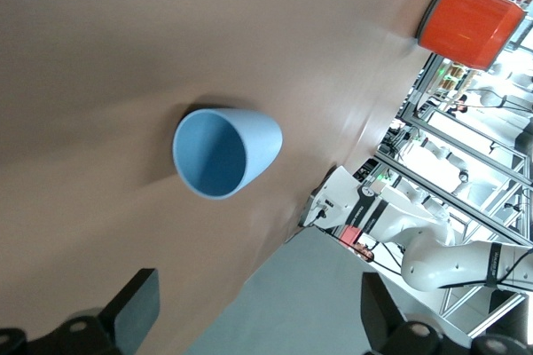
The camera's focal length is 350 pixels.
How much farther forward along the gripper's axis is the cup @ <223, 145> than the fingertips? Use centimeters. 18.7 cm.
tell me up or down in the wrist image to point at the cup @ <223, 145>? Up.
